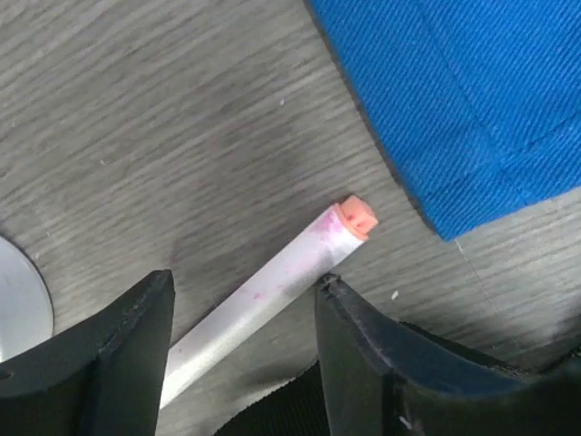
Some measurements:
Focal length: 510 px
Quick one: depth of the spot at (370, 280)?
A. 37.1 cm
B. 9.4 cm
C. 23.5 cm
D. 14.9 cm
D
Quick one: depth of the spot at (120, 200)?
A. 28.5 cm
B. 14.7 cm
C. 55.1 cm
B
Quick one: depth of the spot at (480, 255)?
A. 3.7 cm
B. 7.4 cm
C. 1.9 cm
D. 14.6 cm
D
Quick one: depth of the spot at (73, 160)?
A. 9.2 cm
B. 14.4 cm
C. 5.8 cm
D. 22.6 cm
B
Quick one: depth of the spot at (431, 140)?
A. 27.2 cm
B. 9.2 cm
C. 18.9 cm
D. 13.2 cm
D
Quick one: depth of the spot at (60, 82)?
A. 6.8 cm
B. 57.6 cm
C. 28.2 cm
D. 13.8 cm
D
